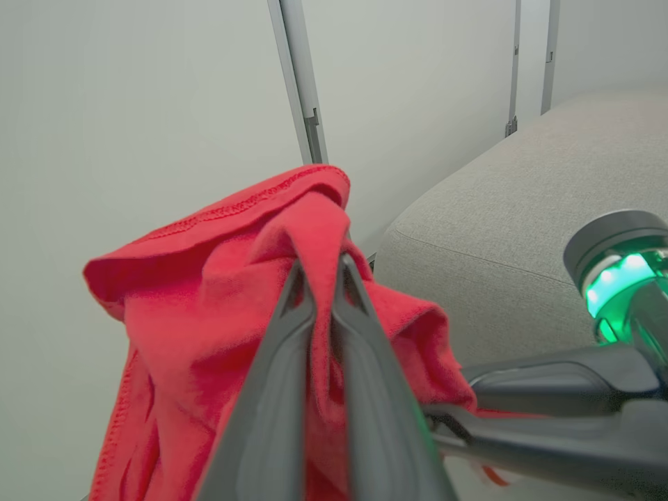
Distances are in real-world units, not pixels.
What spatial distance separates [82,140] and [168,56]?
16.3 centimetres

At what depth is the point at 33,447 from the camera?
0.451 m

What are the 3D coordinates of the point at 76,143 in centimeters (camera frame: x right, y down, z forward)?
(-31.8, -13.2, 40.7)

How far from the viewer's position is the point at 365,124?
0.780 metres

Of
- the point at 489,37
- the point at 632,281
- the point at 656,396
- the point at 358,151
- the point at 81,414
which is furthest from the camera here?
the point at 489,37

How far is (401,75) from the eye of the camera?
2.712 feet

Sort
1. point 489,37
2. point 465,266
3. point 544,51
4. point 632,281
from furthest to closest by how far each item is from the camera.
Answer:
1. point 544,51
2. point 489,37
3. point 465,266
4. point 632,281

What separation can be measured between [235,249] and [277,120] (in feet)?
1.784

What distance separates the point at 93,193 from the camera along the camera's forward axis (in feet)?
1.420

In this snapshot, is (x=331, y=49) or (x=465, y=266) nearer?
(x=465, y=266)

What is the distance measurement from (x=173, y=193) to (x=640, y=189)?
0.645 meters

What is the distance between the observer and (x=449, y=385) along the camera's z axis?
9.6cm

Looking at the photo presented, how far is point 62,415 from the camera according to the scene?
47.1 cm

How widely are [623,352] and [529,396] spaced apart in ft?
0.106

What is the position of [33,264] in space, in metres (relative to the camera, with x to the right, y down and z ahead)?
(-0.369, 0.017, 0.406)

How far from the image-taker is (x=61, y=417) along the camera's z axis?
1.542 ft

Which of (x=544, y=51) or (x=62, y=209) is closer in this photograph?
(x=62, y=209)

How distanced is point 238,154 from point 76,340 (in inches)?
14.22

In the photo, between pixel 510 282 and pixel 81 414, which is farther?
pixel 81 414

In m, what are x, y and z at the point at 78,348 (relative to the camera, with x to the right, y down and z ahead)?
(-0.355, 0.137, 0.465)

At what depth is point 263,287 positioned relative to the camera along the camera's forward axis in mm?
104

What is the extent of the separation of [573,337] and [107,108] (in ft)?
1.995

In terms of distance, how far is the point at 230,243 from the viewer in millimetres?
125
